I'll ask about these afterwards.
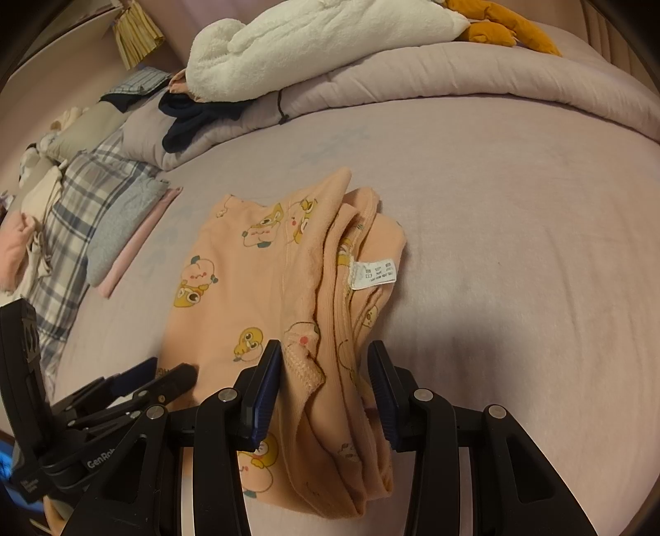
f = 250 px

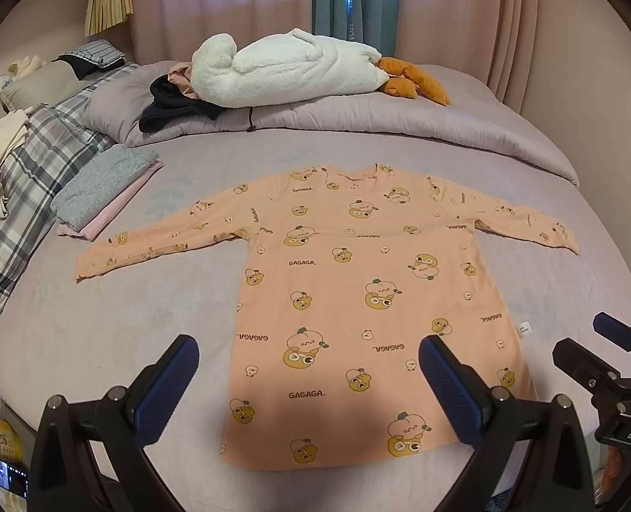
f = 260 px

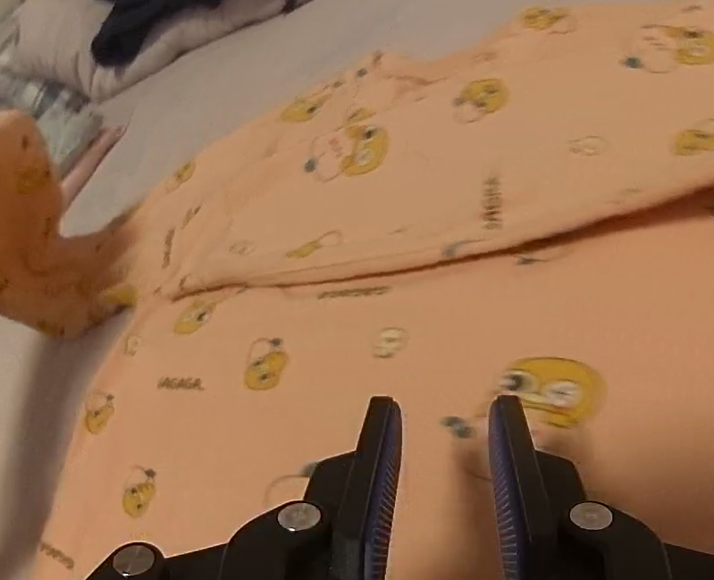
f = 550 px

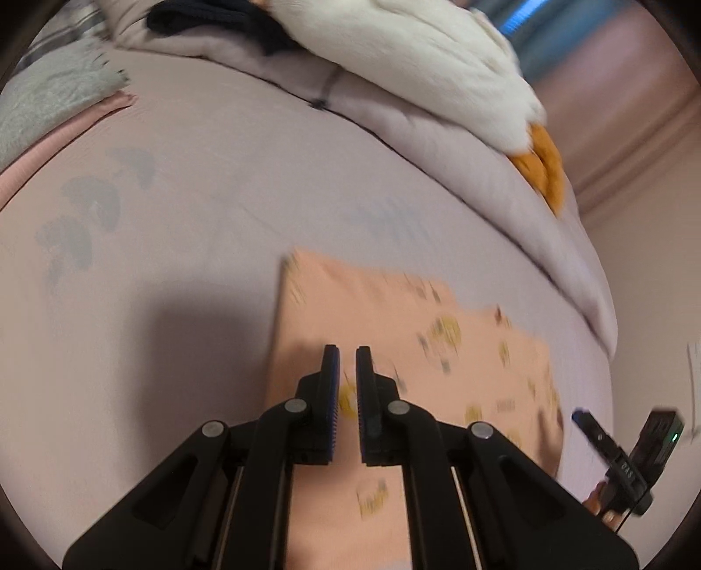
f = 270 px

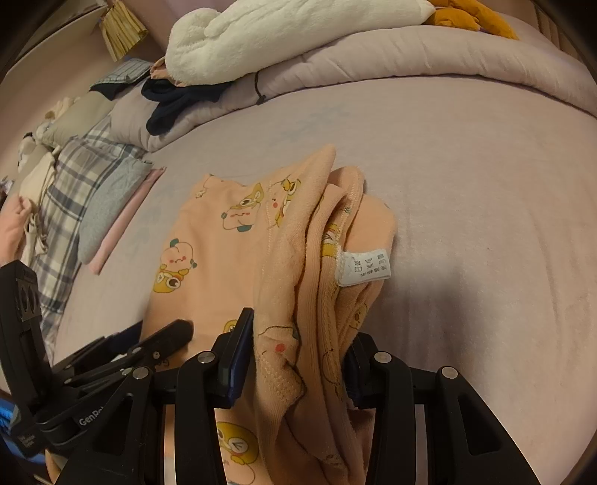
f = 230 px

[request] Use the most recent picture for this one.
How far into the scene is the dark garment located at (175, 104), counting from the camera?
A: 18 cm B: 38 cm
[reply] B: 38 cm
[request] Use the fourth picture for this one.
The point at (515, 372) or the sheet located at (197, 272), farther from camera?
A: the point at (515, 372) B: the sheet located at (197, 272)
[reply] A: the point at (515, 372)
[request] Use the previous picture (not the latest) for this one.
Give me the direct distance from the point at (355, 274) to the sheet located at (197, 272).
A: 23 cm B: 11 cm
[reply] B: 11 cm
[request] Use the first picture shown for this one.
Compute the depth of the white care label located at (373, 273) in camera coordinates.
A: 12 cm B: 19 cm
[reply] A: 12 cm
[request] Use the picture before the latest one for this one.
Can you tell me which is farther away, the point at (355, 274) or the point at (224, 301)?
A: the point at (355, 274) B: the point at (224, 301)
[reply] A: the point at (355, 274)
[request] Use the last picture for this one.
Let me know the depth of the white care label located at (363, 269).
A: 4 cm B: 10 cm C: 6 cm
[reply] B: 10 cm
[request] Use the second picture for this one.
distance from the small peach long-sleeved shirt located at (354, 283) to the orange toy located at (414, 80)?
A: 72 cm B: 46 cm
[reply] A: 72 cm
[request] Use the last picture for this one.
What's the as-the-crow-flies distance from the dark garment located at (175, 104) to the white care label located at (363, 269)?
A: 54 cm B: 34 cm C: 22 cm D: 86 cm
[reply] A: 54 cm
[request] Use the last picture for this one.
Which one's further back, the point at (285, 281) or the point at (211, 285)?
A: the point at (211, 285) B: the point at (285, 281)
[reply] A: the point at (211, 285)
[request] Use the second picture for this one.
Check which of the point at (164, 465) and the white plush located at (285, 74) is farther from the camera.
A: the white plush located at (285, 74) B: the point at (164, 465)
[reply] A: the white plush located at (285, 74)
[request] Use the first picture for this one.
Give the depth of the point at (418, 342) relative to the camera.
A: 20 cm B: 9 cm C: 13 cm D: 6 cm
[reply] C: 13 cm
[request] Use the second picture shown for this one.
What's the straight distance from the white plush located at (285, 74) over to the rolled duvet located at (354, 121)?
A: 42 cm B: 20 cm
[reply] B: 20 cm
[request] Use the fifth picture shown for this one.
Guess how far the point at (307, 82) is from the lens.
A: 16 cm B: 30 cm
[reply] B: 30 cm
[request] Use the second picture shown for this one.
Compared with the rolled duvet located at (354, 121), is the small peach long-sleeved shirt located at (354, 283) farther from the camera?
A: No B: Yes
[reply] A: No
